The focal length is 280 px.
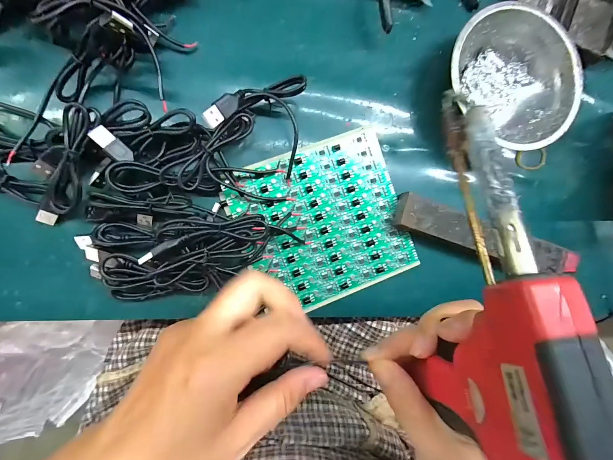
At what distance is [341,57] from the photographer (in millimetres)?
262

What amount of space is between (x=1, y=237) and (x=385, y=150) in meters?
0.33

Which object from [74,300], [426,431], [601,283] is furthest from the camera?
[601,283]

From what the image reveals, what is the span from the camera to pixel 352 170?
0.26 meters

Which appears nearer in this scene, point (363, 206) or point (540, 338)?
point (540, 338)

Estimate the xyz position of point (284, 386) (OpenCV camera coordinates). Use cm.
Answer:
(-1.2, 8.8, 15.8)

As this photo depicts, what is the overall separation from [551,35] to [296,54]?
23.3 cm

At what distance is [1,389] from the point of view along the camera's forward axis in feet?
1.42

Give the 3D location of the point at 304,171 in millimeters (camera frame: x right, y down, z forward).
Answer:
(-2, -53, 256)

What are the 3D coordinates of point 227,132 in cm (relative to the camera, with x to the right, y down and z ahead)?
(-6.5, -8.0, 23.2)

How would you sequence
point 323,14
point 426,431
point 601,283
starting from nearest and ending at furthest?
1. point 426,431
2. point 323,14
3. point 601,283

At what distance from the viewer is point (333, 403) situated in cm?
30.1

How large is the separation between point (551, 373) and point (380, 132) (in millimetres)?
221

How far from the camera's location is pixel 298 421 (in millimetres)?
277

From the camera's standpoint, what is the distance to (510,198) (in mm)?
126

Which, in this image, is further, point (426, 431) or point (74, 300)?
point (74, 300)

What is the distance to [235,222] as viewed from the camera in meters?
0.21

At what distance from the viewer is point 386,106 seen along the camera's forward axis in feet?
0.88

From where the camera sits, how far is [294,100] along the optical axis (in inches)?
10.05

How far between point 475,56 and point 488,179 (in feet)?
0.73

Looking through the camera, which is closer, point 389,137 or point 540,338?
point 540,338

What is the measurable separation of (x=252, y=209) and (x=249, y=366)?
0.466 ft

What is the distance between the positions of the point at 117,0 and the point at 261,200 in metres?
0.18
